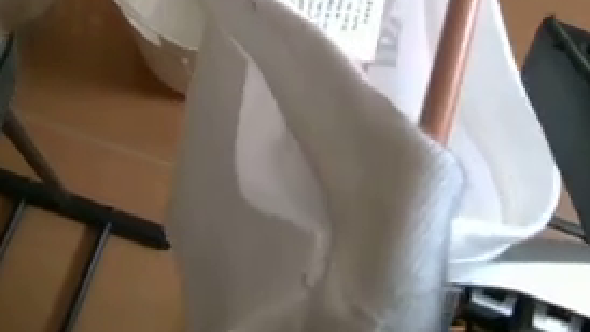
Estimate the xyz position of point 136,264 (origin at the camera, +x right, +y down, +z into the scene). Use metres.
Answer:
(-0.289, 0.176, 1.272)

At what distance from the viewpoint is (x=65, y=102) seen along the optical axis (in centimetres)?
135.0

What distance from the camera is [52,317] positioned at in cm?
122.2

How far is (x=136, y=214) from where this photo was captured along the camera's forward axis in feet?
4.284

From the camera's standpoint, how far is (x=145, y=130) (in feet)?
4.452

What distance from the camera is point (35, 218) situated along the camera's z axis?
1270mm

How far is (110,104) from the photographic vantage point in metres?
1.362

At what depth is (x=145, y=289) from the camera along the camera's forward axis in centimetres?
126.1

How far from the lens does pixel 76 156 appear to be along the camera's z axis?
132.2 centimetres

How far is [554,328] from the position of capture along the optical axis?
3.642 ft
